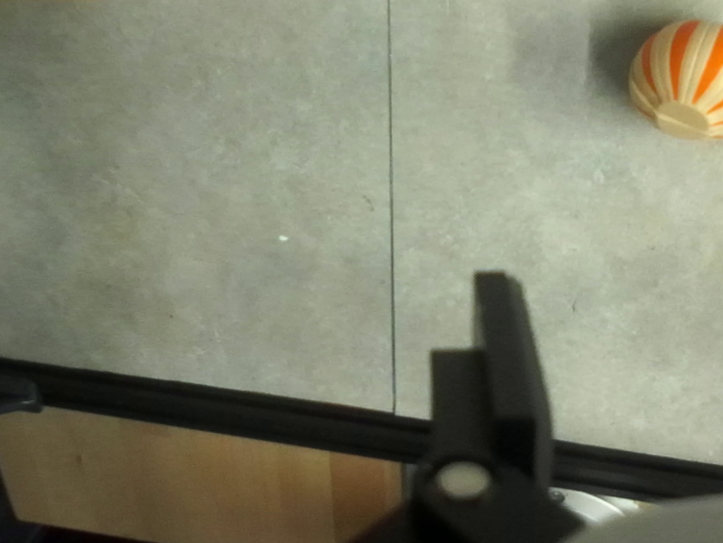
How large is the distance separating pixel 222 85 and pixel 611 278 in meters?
0.217

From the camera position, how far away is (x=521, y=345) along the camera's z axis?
123mm

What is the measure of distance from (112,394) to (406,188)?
0.244m

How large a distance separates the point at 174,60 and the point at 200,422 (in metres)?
0.228

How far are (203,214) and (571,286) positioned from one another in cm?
20.0

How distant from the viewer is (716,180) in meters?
0.422

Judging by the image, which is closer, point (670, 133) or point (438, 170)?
point (670, 133)

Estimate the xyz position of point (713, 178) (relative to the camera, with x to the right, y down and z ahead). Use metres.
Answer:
(0.165, -0.044, 0.422)

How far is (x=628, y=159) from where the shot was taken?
16.87 inches

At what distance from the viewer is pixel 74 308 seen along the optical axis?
0.573 metres

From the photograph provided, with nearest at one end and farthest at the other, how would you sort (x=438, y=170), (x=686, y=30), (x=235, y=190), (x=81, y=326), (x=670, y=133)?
(x=686, y=30) < (x=670, y=133) < (x=438, y=170) < (x=235, y=190) < (x=81, y=326)

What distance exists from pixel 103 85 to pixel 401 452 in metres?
0.262

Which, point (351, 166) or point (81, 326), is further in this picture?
point (81, 326)

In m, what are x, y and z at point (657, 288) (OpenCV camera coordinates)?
(0.151, 0.009, 0.460)

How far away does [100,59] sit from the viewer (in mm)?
474

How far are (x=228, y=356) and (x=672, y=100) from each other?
307mm

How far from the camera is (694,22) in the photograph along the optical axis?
14.16 inches

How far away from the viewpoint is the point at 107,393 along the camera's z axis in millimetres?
590

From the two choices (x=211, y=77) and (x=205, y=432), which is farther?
(x=205, y=432)

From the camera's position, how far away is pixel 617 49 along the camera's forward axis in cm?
40.3

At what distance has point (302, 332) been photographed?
53.6cm

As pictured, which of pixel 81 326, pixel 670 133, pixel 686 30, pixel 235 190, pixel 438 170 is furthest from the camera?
pixel 81 326

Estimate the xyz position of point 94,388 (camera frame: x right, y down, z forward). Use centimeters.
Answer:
(-16.4, 7.3, 59.2)
